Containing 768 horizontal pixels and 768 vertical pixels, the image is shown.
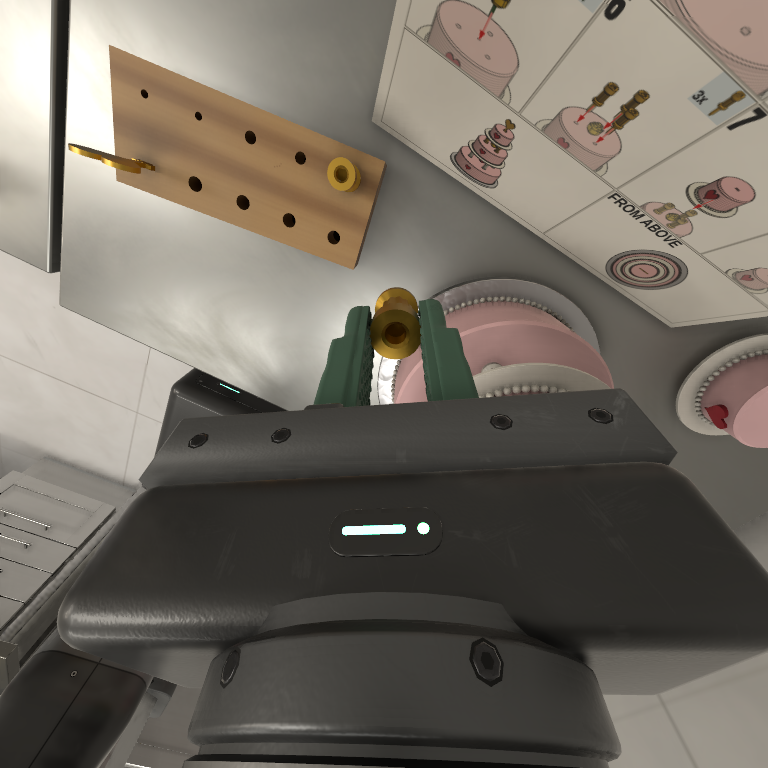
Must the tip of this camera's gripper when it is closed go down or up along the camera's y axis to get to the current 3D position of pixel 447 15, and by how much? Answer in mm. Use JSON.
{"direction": "up", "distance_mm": 205}

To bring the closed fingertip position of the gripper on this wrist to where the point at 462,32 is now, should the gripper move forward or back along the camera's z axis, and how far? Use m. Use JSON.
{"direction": "forward", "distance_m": 0.050}

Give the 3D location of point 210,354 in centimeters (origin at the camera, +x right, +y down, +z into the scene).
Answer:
(-24.6, -4.2, 45.5)

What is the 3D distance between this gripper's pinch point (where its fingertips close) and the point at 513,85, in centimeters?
20.8

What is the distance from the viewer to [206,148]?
0.305 meters

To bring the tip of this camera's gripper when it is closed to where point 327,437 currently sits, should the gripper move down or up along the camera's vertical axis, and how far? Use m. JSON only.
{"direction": "down", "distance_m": 0.044}

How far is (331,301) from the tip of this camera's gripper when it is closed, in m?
0.268

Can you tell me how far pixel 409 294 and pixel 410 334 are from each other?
0.126ft

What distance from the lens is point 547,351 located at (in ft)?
1.077

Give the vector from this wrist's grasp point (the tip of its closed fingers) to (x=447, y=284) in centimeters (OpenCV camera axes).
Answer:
(7.1, -9.0, 23.0)

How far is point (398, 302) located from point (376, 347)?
0.029 m

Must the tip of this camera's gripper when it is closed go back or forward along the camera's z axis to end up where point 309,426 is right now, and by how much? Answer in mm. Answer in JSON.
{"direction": "back", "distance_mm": 84}

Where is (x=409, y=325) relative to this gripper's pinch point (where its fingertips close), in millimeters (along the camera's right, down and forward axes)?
(5, 6, -18)

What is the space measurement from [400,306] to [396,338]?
0.017m

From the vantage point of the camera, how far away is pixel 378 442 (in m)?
0.070

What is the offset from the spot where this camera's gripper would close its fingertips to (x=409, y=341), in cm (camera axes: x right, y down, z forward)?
(0.6, 1.2, -1.4)

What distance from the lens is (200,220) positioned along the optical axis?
370 millimetres

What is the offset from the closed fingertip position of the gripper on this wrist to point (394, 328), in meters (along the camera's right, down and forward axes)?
(-0.001, 0.005, -0.006)

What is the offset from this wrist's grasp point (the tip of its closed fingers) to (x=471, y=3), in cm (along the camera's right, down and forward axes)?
(4.7, -19.9, 3.4)

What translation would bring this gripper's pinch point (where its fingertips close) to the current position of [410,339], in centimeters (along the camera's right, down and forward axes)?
(0.6, 1.1, -1.5)
